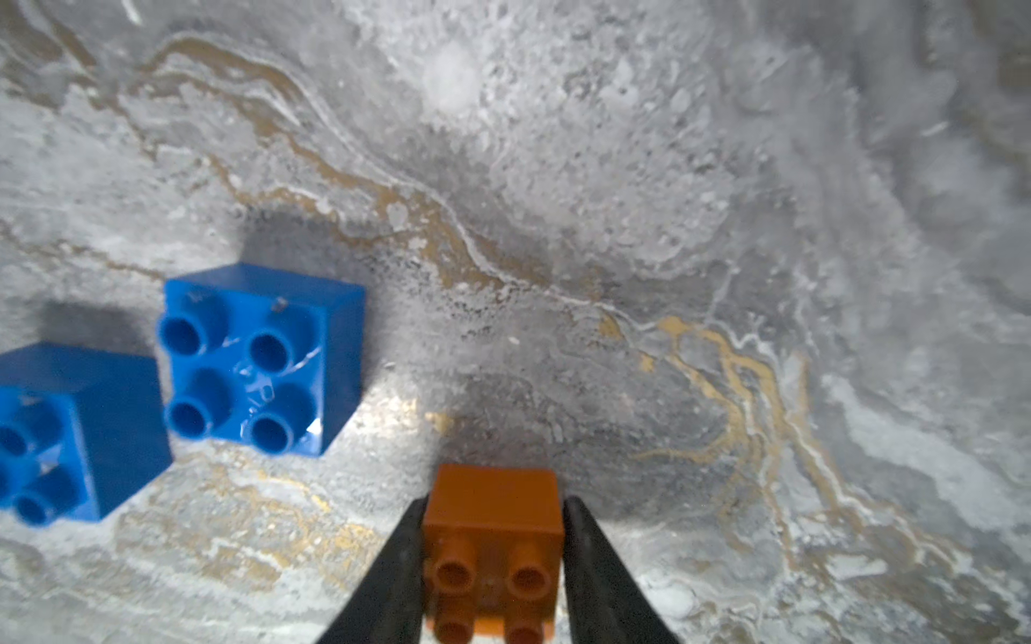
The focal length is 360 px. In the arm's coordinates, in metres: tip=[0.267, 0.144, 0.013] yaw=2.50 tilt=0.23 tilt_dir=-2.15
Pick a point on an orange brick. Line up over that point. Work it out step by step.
Orange brick: at (492, 521)
Going straight down, the gripper lands at: (502, 521)
Offset right in the image ~ -0.001 m
Offset up in the image ~ 0.010 m
Image right, in the arm's axes = (cos(yaw), sin(yaw)) = (cos(2.50), sin(2.50)) = (-0.801, 0.598)
Image up, in the arm's axes = (-sin(yaw), cos(yaw)) = (-0.598, -0.801)
Move = offset right * image right + offset up * image up = -0.001 * (-0.801, 0.598) + 0.010 * (-0.598, -0.801) = (-0.005, -0.009) m
New position = tip + move = (0.267, 0.144) + (-0.005, -0.009) = (0.262, 0.135) m
Length of the move = sqrt((-0.005)**2 + (-0.009)**2) = 0.010 m
Lined up before moving (within 0.02 m)? 0.010 < 0.02, so yes
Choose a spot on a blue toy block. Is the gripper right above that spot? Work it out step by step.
Blue toy block: at (84, 437)
Going straight down, the gripper lands at: (502, 521)
Offset right in the image ~ -0.093 m
Offset up in the image ~ 0.027 m
Image right, in the arm's axes = (cos(yaw), sin(yaw)) = (cos(2.50), sin(2.50)) = (-0.801, 0.598)
Image up, in the arm's axes = (-sin(yaw), cos(yaw)) = (-0.598, -0.801)
Move = offset right * image right + offset up * image up = -0.093 * (-0.801, 0.598) + 0.027 * (-0.598, -0.801) = (0.058, -0.077) m
New position = tip + move = (0.267, 0.144) + (0.058, -0.077) = (0.325, 0.067) m
Length of the move = sqrt(0.058**2 + (-0.077)**2) = 0.096 m
Lined up (within 0.02 m)? 0.096 >= 0.02, so no
